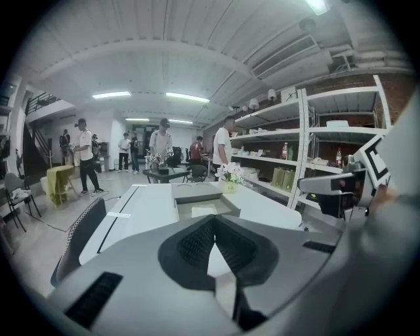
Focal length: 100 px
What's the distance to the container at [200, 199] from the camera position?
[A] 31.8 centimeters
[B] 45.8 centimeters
[B]
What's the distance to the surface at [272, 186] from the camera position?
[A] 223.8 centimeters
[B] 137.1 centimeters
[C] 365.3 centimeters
[B]
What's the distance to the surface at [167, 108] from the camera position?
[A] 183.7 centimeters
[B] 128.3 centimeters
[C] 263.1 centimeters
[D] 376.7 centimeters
[D]
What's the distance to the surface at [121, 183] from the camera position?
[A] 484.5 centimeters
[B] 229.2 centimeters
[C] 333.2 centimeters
[B]
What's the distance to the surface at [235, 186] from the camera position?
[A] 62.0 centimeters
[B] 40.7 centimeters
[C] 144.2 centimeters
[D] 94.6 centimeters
[A]
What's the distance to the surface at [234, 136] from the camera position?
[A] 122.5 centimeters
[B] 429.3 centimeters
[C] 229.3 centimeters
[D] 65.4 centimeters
[C]
